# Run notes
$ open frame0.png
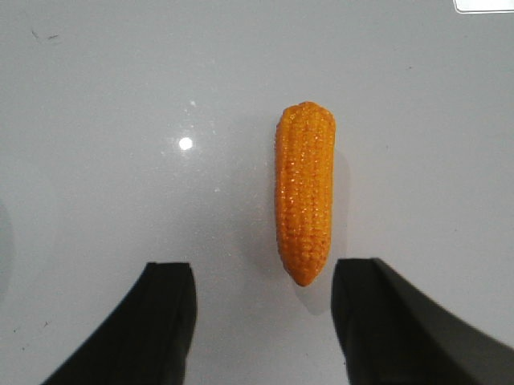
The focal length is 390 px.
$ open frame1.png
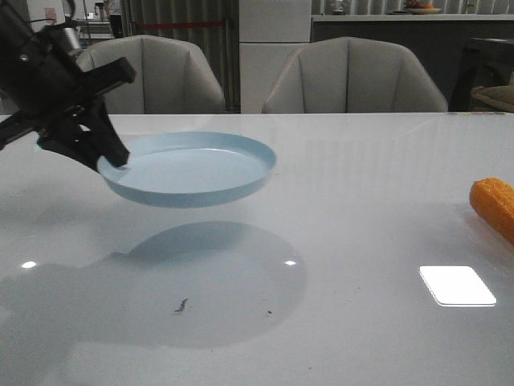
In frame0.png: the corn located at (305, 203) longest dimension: 13.3 cm
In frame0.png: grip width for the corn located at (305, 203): 4.0 cm
